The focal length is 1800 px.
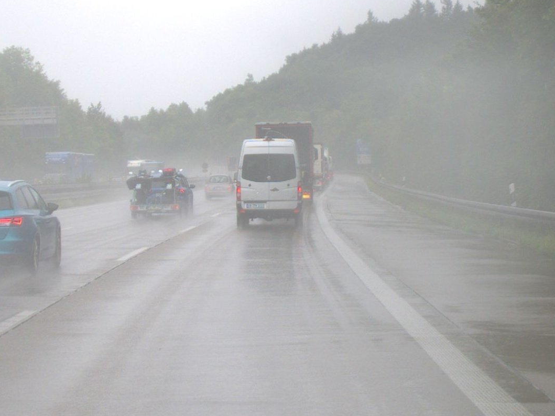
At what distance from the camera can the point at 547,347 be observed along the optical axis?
76.8 ft

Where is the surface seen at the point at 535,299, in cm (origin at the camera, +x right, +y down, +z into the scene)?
(335, 118, 2341)

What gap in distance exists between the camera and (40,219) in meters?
24.9

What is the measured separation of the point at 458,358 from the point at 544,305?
8.97 meters

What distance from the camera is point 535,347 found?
23399mm

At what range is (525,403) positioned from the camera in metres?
11.9

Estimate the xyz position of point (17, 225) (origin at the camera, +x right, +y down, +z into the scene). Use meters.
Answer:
(-3.62, 0.24, 24.90)

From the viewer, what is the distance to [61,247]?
24.8 metres

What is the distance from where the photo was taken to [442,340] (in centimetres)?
1614

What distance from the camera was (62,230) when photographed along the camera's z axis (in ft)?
81.4

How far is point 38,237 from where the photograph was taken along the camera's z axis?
2516 centimetres

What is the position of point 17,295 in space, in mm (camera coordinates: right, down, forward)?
(-3599, 1199, 24756)

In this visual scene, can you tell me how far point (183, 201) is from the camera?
204 ft
